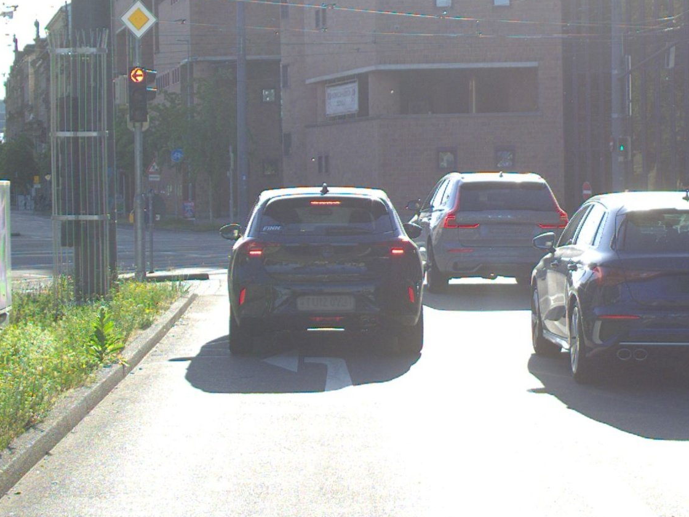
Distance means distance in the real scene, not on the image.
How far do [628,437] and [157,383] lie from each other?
4421mm

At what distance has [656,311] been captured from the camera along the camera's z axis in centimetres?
1479

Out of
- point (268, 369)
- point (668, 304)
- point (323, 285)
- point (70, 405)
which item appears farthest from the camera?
point (323, 285)

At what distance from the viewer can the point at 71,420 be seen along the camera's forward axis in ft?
40.6

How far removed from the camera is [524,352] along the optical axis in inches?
740

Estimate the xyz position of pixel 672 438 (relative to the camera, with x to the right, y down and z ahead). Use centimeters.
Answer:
(194, 106, 1240)

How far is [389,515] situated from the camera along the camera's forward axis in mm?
9704

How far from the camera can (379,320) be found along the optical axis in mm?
18142

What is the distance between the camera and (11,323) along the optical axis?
1683 cm

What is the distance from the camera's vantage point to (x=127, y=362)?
53.0 ft

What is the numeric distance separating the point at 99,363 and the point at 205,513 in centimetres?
592

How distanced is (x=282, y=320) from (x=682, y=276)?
4288mm

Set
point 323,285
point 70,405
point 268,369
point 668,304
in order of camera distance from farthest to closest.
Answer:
point 323,285 → point 268,369 → point 668,304 → point 70,405

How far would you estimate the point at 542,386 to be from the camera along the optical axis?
50.9 ft

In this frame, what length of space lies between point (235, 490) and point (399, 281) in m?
7.78

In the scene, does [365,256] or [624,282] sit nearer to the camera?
[624,282]

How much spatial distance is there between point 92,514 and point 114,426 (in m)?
3.25

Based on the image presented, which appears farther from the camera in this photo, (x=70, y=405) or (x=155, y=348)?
(x=155, y=348)

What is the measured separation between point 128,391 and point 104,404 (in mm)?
1227

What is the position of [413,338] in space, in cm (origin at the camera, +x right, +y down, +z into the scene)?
(60, 69, 1839)

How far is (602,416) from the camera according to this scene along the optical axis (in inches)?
532

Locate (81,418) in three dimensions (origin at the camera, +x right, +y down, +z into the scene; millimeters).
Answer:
(-1552, 941, 12538)

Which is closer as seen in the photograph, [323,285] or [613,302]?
[613,302]
